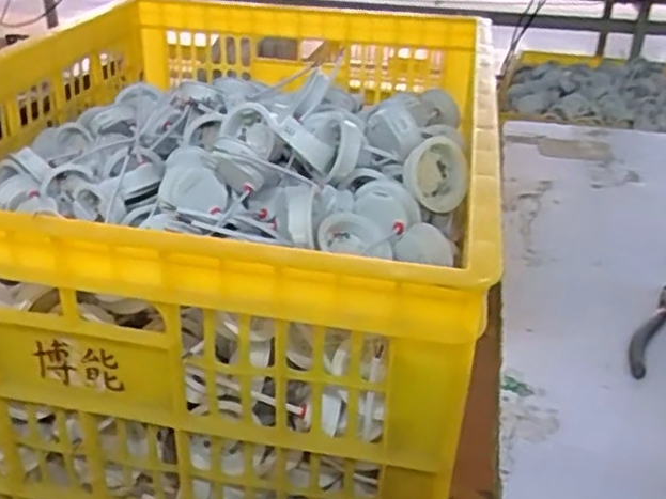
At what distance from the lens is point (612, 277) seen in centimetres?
59.5

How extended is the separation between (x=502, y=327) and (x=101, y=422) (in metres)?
0.346

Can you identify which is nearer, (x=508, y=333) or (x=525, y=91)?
(x=508, y=333)

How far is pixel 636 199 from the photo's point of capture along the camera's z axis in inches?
29.28

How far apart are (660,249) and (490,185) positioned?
17.0 centimetres

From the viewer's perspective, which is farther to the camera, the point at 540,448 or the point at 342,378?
the point at 342,378

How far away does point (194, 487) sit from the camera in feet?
2.148

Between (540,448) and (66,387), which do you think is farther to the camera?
(66,387)

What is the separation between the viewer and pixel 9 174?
886mm

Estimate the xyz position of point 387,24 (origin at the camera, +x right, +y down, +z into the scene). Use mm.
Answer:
(91, -379, 1183)

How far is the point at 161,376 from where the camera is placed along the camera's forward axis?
56.2 centimetres

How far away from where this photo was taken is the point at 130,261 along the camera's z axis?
51.5 centimetres

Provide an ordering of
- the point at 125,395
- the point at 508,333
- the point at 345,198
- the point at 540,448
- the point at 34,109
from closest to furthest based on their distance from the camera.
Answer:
the point at 540,448 < the point at 508,333 < the point at 125,395 < the point at 345,198 < the point at 34,109

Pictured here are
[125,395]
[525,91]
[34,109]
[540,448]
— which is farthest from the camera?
[525,91]

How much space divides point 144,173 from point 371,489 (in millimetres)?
423

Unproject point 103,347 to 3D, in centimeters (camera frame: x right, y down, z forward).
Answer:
(-18.2, 7.8, 56.6)

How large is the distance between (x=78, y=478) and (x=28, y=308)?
18.3 cm

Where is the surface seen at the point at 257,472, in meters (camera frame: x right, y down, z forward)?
(-0.064, 0.188, 0.611)

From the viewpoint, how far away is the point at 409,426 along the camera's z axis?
0.540m

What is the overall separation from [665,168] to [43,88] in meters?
0.844

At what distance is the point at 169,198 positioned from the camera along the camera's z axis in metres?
0.710

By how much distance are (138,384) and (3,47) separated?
2.052 ft

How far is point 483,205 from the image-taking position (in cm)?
54.8
